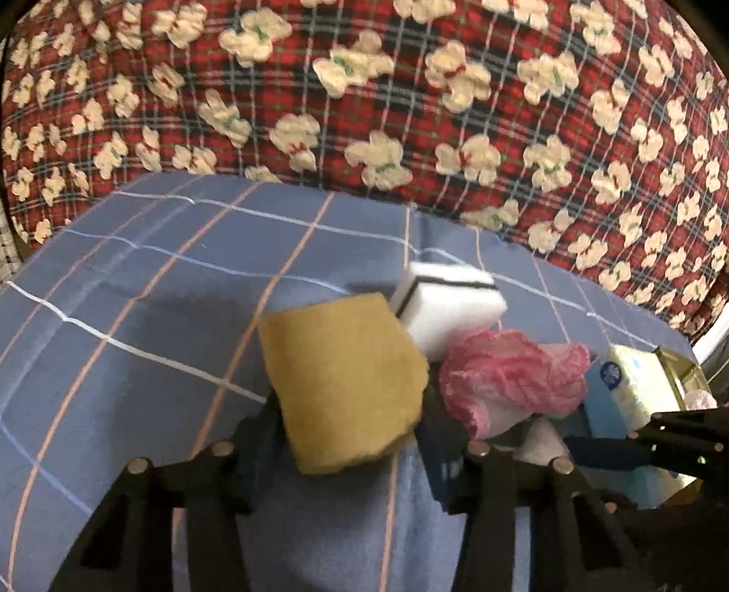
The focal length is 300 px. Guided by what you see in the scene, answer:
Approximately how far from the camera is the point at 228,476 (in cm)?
6.3

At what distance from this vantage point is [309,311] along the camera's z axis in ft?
0.39

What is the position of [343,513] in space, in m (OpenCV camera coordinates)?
(-0.008, 0.092, 0.101)

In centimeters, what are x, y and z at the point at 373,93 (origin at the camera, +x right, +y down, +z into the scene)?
(1.1, -20.4, 24.8)

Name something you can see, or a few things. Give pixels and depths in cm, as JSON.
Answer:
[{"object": "white sponge", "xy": [451, 309], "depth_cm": 13.9}, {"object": "blue checked sheet", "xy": [116, 324], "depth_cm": 13.6}, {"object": "tan sponge", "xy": [344, 372], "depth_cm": 10.2}]

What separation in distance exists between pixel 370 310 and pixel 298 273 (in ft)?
0.34

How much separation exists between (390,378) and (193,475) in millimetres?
74

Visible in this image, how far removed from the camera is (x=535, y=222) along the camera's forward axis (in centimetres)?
33.6

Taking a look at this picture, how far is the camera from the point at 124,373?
11.7cm

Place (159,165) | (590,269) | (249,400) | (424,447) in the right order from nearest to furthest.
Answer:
(424,447) → (249,400) → (159,165) → (590,269)

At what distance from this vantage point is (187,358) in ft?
0.45

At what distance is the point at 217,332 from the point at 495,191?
322 mm

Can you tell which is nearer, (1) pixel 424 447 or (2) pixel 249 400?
(1) pixel 424 447

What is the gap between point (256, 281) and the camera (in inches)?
7.74

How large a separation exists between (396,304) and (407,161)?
0.697 ft

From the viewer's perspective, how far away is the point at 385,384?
102mm

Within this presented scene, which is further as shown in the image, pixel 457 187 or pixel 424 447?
pixel 457 187

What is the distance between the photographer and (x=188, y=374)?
0.13 metres
